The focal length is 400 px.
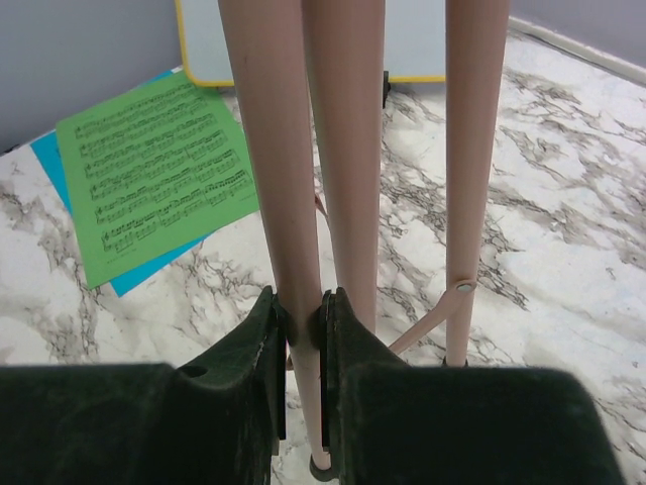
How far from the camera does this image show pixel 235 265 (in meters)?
0.372

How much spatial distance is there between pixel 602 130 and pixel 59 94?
68.3cm

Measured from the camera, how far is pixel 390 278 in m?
0.348

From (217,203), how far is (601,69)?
0.487 m

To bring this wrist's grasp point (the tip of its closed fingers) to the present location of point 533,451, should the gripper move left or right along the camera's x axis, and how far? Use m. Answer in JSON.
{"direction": "right", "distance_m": 0.022}

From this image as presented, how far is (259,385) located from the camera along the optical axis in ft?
0.230

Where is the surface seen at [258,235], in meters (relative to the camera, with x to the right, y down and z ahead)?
(-0.066, -0.009, 0.388)

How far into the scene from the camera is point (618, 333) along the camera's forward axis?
30.2 centimetres

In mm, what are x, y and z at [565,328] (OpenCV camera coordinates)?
(188, 66, 308)

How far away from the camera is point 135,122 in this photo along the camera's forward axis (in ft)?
1.655

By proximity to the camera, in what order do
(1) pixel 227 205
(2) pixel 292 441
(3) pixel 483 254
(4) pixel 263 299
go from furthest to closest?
(1) pixel 227 205 > (3) pixel 483 254 > (2) pixel 292 441 > (4) pixel 263 299

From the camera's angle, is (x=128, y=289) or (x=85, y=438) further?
(x=128, y=289)

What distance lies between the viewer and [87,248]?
0.401 m

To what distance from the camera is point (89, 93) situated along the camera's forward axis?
1.848 ft

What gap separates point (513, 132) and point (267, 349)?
430 mm

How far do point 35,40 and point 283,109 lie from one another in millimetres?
589

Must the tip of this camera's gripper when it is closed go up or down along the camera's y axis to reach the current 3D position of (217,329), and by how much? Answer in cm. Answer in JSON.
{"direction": "down", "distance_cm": 5.3}

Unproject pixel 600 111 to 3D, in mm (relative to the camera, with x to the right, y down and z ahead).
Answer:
(305, -149, 435)

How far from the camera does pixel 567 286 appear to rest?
32.7cm

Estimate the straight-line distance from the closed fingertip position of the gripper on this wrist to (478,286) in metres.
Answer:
0.231

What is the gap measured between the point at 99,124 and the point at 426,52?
0.419 metres

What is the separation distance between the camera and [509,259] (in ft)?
1.138

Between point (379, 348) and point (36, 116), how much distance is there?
0.644 metres

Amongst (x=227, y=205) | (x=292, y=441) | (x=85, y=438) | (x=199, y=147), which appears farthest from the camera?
(x=199, y=147)

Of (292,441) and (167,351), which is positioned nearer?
(292,441)

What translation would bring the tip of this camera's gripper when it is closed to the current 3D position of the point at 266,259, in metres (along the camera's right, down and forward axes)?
(-0.050, -0.007, 0.223)

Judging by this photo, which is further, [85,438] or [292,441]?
[292,441]
